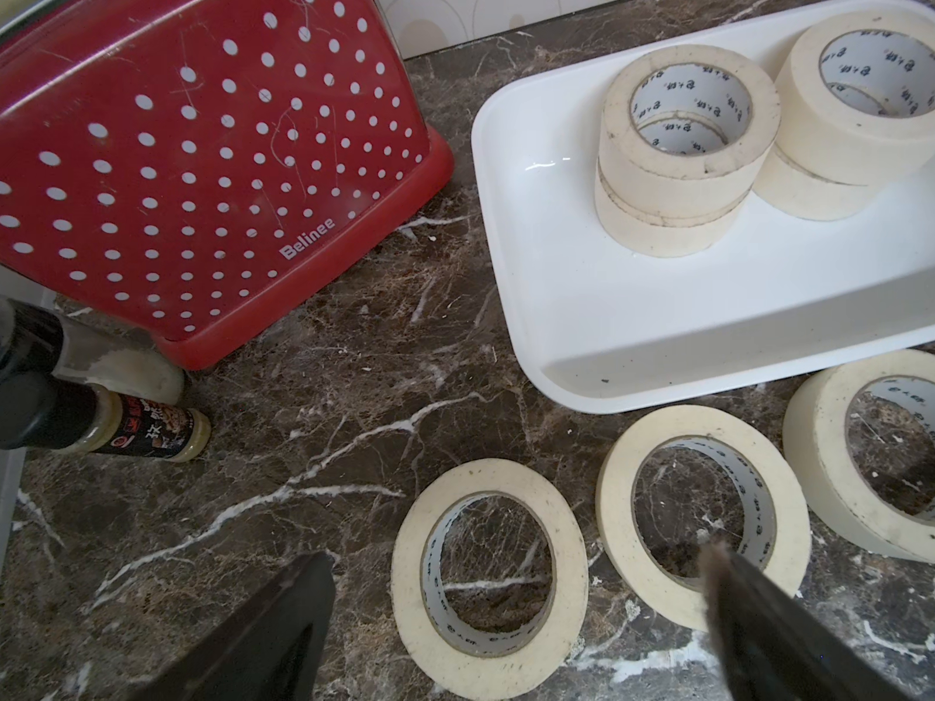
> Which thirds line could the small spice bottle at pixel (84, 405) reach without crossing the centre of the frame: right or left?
left
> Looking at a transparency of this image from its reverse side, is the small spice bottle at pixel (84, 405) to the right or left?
right
